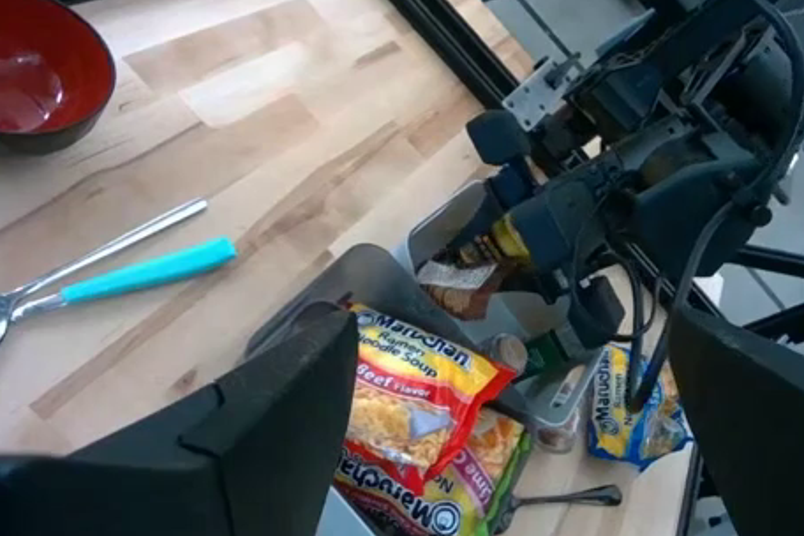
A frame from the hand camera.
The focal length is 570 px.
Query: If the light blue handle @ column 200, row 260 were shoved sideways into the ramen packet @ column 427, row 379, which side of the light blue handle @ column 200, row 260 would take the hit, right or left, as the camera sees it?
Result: right
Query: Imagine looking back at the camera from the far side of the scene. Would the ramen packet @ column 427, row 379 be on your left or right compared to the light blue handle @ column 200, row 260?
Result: left
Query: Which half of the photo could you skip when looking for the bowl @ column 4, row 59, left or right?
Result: right
